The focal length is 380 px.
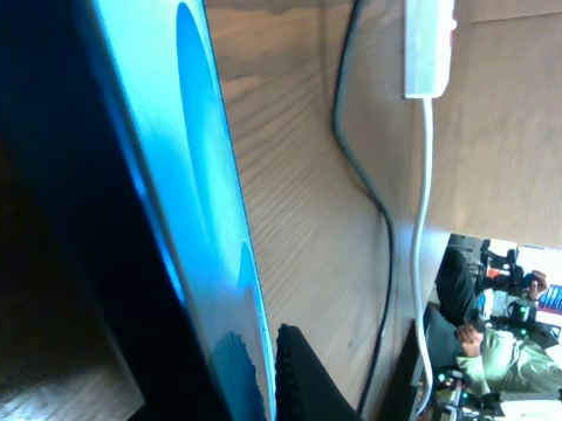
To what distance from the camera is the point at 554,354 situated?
1.465m

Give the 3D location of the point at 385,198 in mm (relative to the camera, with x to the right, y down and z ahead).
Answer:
(85, -10, 317)

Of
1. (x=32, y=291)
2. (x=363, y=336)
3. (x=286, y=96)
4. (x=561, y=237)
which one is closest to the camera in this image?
(x=32, y=291)

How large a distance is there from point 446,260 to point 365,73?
213.2cm

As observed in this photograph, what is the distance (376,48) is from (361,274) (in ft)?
0.507

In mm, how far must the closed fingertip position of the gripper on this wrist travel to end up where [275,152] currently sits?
82

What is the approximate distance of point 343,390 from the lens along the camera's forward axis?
11.46 inches

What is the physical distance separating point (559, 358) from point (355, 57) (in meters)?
1.700

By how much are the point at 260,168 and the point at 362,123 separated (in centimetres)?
11.7

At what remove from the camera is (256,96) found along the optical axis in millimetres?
137

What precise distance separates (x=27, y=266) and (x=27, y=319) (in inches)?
0.45

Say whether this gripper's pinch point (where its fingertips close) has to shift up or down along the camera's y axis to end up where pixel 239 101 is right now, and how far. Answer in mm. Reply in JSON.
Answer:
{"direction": "up", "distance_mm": 71}

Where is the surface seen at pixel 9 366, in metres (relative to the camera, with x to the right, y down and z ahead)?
(-0.055, 0.032, 0.073)

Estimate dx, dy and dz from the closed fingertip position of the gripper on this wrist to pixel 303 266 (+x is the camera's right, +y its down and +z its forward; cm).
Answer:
(1.8, -0.6, 9.8)

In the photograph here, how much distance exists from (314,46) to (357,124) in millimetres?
74

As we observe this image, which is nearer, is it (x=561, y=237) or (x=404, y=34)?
(x=404, y=34)

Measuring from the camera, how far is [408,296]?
46.6cm

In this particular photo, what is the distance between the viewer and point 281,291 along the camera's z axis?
6.91 inches

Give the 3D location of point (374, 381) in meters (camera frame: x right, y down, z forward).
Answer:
(0.089, 0.164, 0.369)

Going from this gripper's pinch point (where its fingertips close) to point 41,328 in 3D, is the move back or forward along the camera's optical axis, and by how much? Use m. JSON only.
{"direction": "back", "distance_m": 0.017}

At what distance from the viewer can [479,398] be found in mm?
1622

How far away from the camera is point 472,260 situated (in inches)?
91.02

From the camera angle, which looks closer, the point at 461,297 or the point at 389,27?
the point at 389,27

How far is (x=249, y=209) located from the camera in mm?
142

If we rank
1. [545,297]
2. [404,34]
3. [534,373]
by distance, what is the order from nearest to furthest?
1. [404,34]
2. [534,373]
3. [545,297]

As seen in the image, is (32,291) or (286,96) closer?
(32,291)

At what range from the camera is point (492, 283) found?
215.1cm
